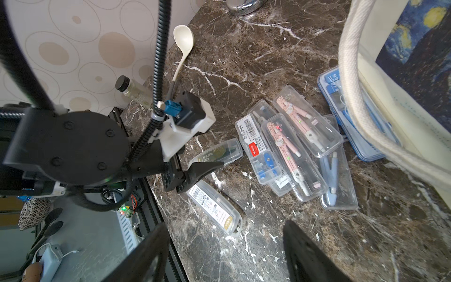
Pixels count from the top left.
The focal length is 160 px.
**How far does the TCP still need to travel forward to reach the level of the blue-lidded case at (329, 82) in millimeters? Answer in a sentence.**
Looking down the gripper's axis, the fingertips are behind the blue-lidded case at (329, 82) by 230 mm.

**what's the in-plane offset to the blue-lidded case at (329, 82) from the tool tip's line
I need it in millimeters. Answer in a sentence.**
In the plane perpendicular to the gripper's axis, the tool must move to align with the blue-lidded case at (329, 82) by 183 mm right and 48 mm up.

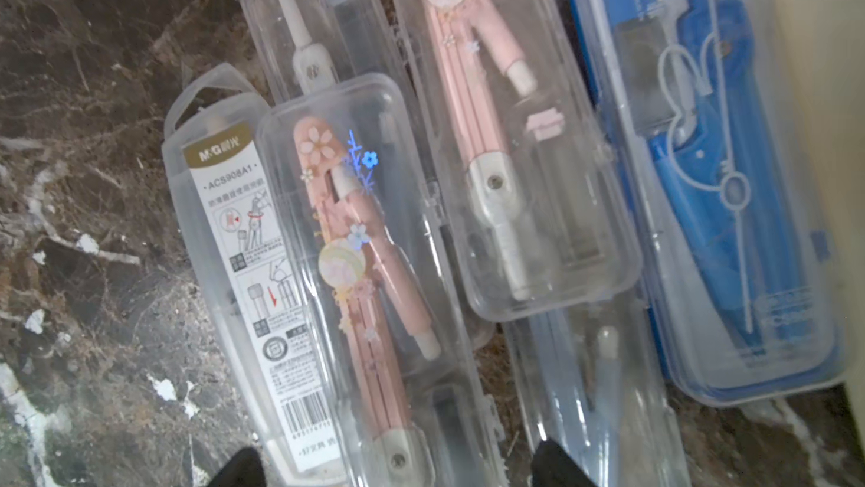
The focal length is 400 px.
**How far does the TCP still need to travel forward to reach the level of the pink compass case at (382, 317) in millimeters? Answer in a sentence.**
Looking down the gripper's axis, the fingertips are behind the pink compass case at (382, 317) by 31 mm.

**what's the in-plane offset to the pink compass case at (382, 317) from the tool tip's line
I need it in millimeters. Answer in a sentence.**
In the plane perpendicular to the gripper's axis, the tool must move to align with the pink compass case at (382, 317) by 5 mm left and 18 mm up.

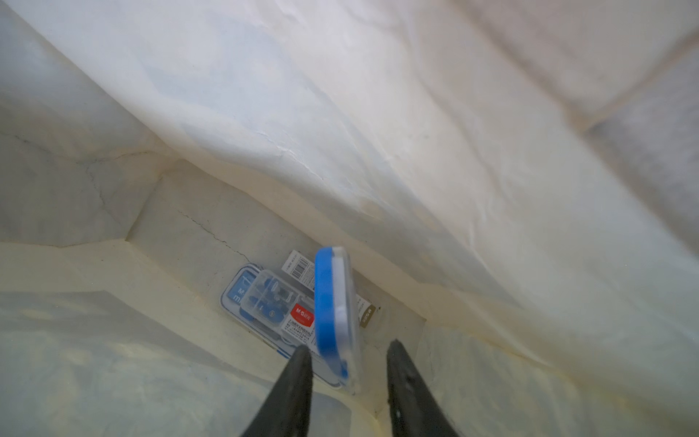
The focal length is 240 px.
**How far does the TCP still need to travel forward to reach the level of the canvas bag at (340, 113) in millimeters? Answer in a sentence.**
Looking down the gripper's axis, the fingertips are behind the canvas bag at (340, 113) by 55 mm.

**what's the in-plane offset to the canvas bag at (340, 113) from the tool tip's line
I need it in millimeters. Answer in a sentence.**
In the plane perpendicular to the gripper's axis, the tool must move to align with the canvas bag at (340, 113) by 4 mm left and 78 mm up.

